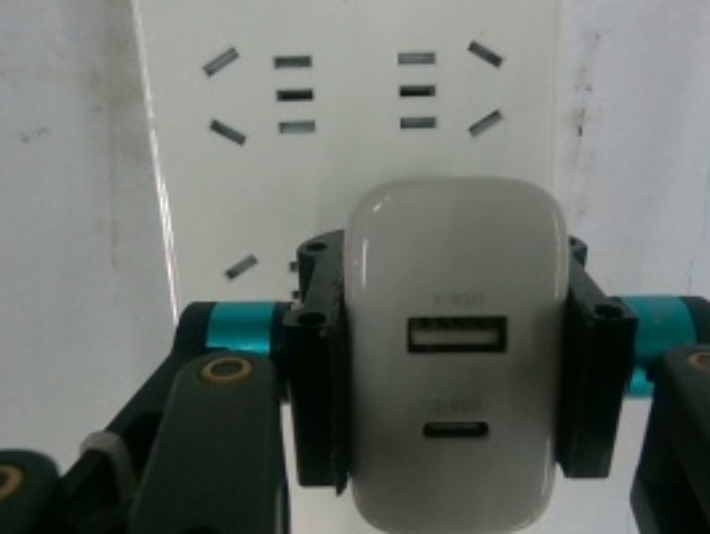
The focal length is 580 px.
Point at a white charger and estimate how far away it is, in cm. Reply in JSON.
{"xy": [457, 249], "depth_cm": 8.8}
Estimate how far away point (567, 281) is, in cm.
9.1
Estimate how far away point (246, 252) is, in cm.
12.7
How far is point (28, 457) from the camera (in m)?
0.061
